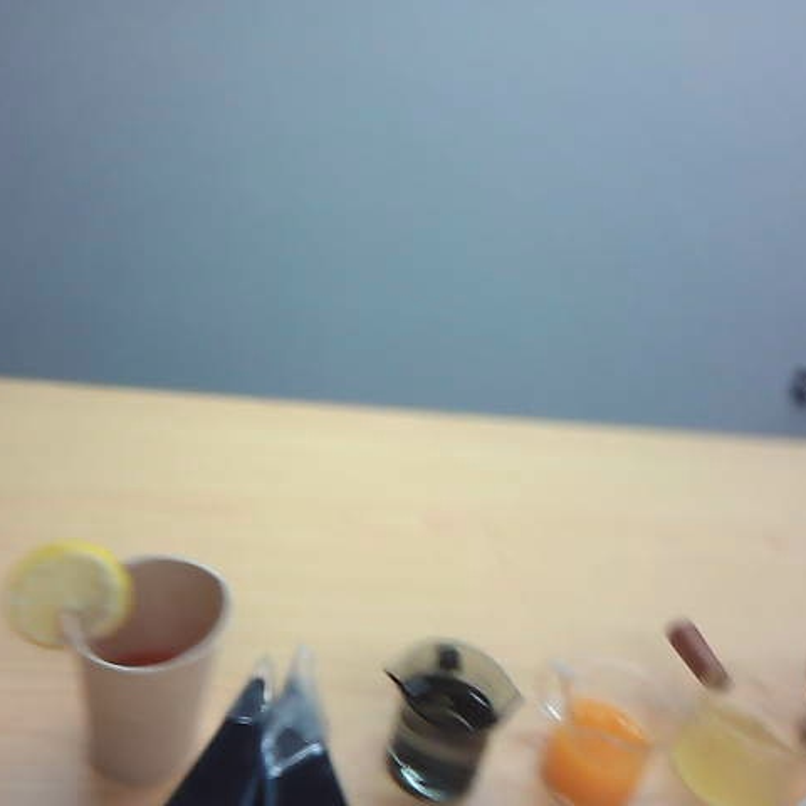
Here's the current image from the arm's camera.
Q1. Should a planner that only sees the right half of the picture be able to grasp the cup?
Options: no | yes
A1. no

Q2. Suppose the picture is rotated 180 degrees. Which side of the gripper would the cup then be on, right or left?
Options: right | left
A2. right

